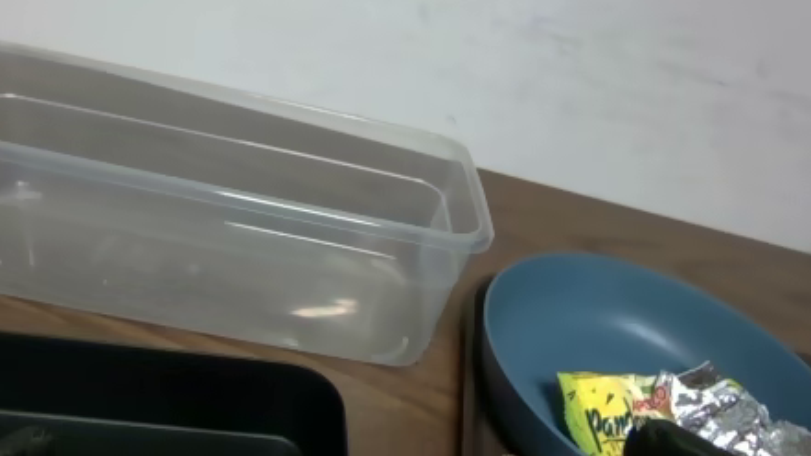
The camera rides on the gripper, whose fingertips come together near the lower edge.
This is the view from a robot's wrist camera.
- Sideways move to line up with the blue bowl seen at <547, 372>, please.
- 12.2 cm right.
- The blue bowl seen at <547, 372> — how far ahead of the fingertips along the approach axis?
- 22.1 cm.
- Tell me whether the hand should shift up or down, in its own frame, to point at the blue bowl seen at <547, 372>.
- Down.
